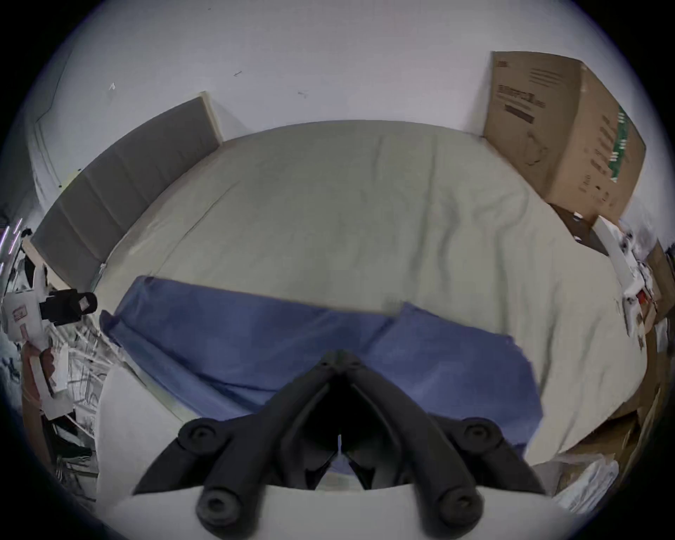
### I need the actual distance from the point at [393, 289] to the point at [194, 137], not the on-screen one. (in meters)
I get 1.211 metres.

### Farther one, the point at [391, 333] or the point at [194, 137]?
The point at [194, 137] is the more distant one.

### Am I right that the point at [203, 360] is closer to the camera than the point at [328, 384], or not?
Nope.

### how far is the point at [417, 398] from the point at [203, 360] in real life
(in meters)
About 0.252 metres, straight-line.

